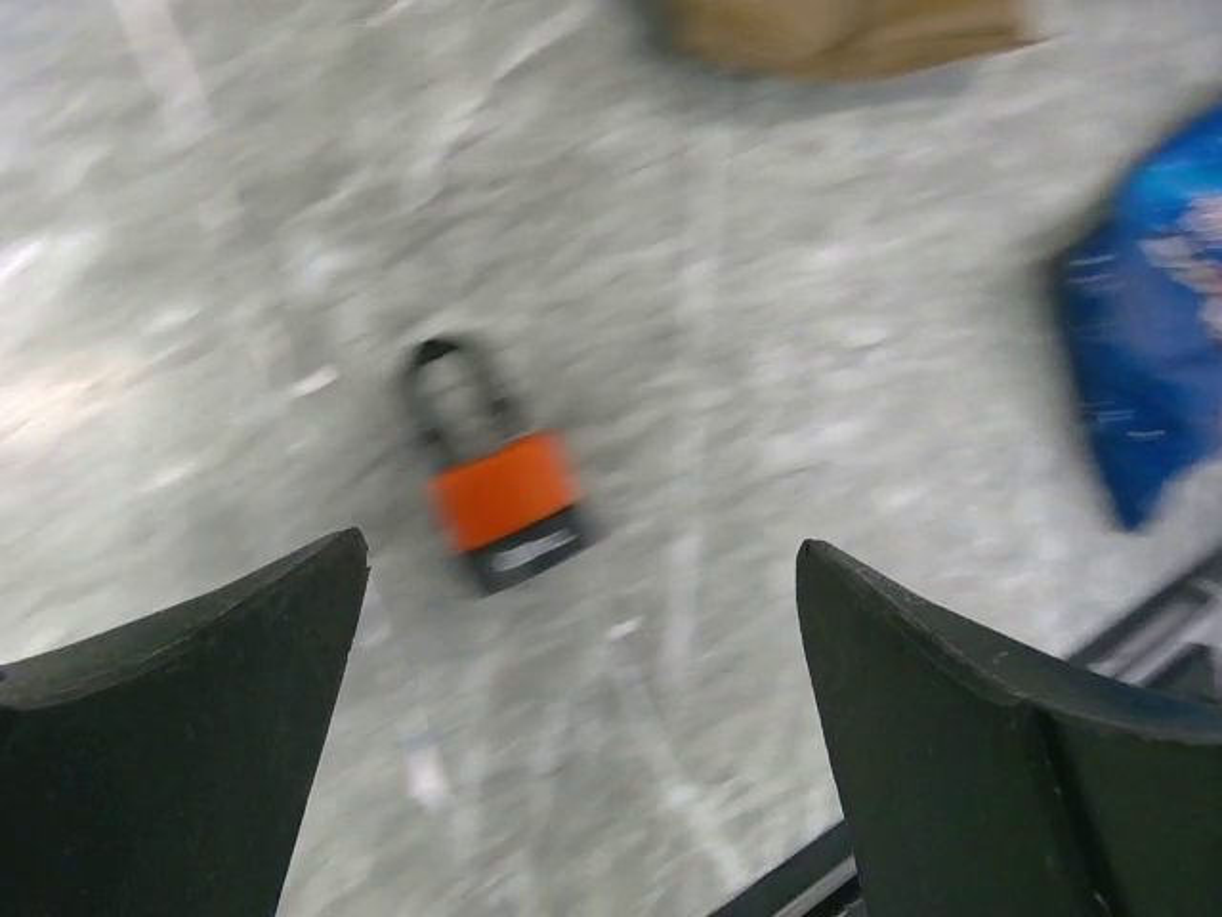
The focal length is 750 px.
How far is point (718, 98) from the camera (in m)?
0.297
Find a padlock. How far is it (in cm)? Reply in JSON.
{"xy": [510, 516], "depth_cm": 24.2}
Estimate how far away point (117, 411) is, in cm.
21.2
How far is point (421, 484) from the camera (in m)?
0.251
